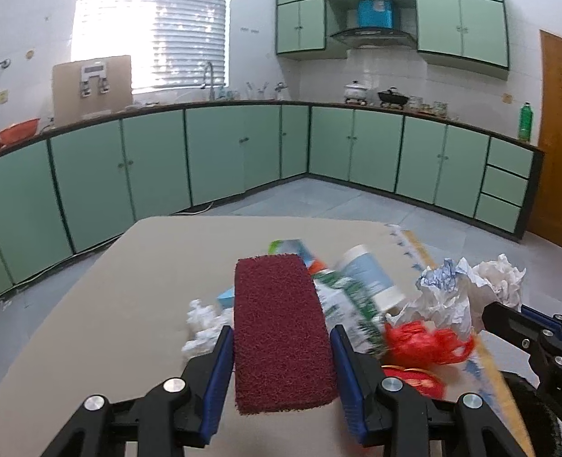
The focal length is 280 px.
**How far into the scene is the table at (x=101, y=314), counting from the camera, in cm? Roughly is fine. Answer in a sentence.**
From the viewpoint of this photo, the table at (x=101, y=314) is 28 cm away.

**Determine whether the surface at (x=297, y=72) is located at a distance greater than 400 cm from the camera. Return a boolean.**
false

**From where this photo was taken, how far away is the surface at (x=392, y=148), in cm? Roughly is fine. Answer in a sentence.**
Seen from the camera, the surface at (x=392, y=148) lies at a depth of 209 cm.

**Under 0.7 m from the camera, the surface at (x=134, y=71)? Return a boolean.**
false

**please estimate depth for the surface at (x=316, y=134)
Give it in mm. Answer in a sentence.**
Seen from the camera, the surface at (x=316, y=134) lies at a depth of 2532 mm.

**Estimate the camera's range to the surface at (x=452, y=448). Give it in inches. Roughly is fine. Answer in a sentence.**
The distance from the camera to the surface at (x=452, y=448) is 2 in.

